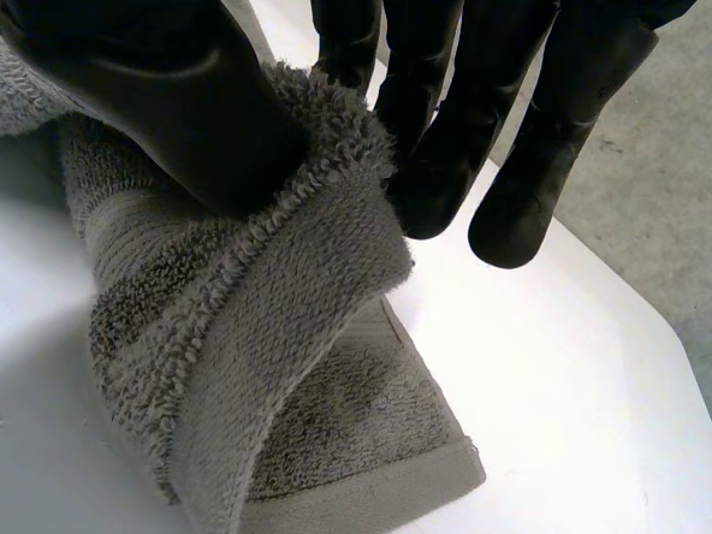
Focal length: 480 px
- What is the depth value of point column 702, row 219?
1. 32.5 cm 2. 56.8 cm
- 2
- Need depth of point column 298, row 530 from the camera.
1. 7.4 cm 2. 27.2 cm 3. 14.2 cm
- 3
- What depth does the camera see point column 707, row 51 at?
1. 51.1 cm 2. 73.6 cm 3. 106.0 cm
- 1
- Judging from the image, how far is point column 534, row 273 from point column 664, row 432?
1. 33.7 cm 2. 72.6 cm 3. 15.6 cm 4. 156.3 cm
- 3
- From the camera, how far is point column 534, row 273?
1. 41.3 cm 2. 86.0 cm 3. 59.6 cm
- 1
